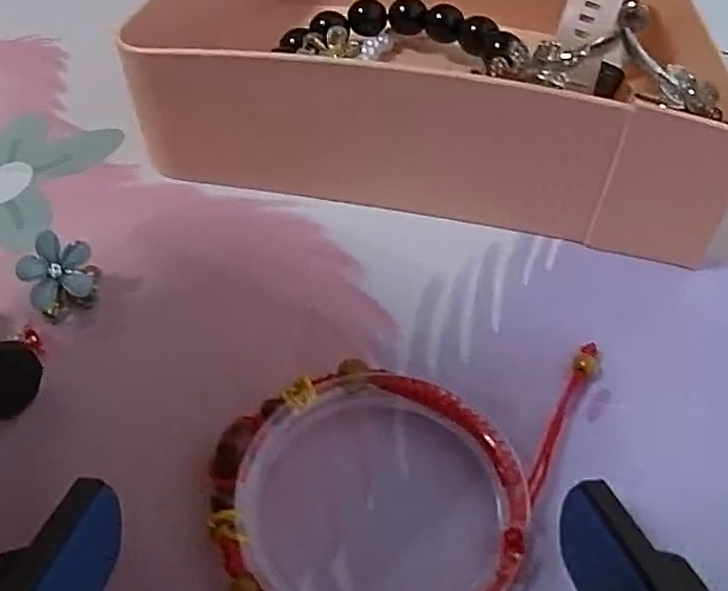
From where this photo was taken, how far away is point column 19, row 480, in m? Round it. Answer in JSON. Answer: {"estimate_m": 0.13}
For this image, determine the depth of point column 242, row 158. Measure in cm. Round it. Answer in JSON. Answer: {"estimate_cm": 18}
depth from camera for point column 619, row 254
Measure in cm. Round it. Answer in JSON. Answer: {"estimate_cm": 17}
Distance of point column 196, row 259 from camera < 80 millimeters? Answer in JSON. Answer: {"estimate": false}
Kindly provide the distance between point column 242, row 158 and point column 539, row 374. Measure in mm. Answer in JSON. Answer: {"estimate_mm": 101}
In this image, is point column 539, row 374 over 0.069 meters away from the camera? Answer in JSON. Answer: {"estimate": true}
